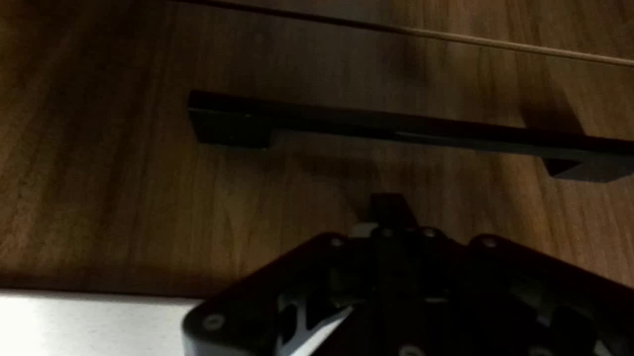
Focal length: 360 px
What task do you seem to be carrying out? Probably opening or closing a drawer
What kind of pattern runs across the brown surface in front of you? Wood grain
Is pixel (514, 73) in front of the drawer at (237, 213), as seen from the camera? Nope
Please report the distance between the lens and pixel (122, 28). Approx. 20.3 cm
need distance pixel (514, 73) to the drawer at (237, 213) Approx. 19.2 cm
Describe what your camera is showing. A black gripper is in front of a brown wood-grain cabinet front with a long black bar handle, and a pale surface shows at the lower left.
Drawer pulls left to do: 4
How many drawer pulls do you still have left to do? 4 drawer pulls
